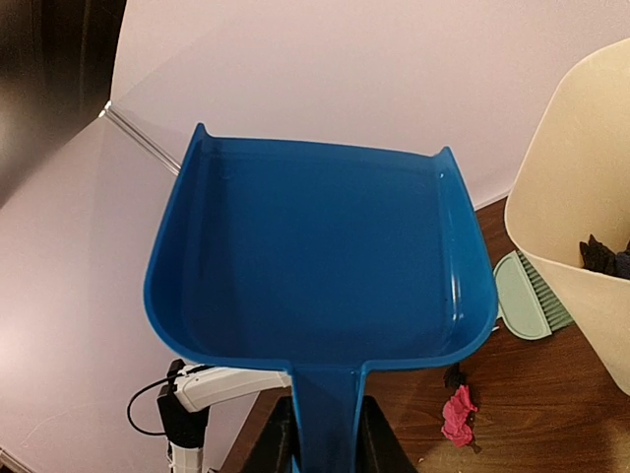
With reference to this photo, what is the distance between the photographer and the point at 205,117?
0.813m

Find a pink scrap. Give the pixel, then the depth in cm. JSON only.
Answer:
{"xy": [457, 414], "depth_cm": 35.8}

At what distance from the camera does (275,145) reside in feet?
0.501

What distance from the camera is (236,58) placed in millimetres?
644

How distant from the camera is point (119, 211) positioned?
0.870 m

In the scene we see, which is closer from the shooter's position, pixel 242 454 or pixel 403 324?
pixel 403 324

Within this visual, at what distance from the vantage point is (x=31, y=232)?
68.8 cm

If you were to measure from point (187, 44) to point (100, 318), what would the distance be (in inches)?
28.78

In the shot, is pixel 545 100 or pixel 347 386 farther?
pixel 545 100

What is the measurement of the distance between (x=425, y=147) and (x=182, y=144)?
2.328 feet

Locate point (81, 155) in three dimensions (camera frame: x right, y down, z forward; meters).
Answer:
(-0.745, -0.247, 0.838)

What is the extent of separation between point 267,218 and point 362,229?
0.129 ft

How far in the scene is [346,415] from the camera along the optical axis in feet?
0.256

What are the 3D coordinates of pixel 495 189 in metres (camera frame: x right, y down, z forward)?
(0.355, -0.091, 0.608)

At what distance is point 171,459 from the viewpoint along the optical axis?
1.477 ft

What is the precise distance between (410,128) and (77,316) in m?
0.929

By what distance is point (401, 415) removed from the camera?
1.469ft

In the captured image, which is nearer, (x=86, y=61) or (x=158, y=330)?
(x=158, y=330)
